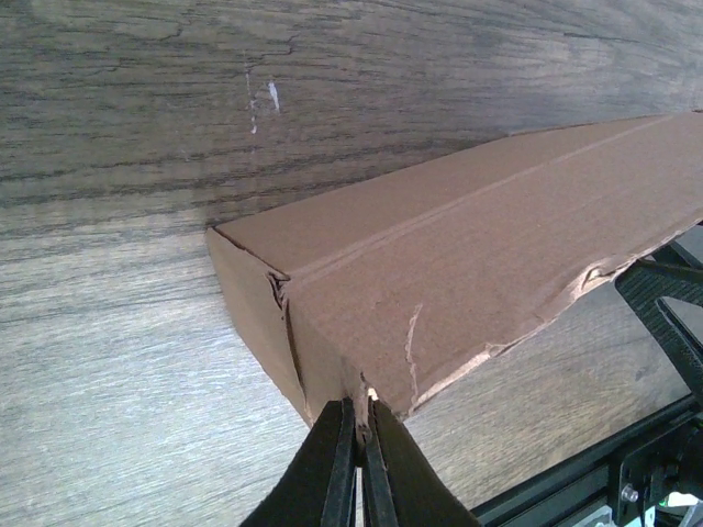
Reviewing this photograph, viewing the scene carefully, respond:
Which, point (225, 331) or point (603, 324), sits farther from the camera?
point (603, 324)

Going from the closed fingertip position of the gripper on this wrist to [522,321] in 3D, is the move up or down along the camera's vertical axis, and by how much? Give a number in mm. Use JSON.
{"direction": "up", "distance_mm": 23}

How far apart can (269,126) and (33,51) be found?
0.276ft

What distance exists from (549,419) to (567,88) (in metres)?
0.23

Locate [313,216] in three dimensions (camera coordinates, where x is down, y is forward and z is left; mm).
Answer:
(-19, 161, 16)

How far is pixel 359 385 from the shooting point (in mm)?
85

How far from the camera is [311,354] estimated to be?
0.10m

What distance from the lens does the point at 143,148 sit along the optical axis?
0.17 metres

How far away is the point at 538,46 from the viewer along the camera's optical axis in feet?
0.82

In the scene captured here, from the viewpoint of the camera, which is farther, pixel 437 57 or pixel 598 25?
pixel 598 25

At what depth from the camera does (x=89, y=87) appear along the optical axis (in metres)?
0.15

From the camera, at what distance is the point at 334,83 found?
19.6cm

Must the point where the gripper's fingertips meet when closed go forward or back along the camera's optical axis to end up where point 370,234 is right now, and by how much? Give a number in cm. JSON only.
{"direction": "forward", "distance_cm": 3.1}

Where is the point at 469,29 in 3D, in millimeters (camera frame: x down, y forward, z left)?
(-126, 226, -60)

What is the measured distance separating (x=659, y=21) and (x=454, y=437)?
317 mm

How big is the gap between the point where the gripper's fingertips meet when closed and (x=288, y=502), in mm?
42

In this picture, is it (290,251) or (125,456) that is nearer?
(290,251)

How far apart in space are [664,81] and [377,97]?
244mm

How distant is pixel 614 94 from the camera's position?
0.944 ft

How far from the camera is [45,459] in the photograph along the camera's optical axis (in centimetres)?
16.6

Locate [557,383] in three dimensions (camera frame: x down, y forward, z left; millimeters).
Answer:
(84, 308, -145)

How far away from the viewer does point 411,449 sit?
2.67 inches

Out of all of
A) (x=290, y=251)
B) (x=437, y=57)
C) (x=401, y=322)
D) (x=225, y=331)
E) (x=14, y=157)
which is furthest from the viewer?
(x=437, y=57)

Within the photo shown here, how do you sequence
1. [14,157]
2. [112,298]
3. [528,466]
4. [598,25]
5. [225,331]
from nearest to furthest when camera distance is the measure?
[14,157] < [112,298] < [225,331] < [598,25] < [528,466]

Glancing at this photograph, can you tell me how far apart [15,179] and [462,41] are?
0.21 metres

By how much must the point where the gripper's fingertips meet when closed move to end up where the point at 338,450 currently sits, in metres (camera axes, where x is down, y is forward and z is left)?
(-0.005, -0.027, 0.003)

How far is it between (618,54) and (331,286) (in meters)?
0.29
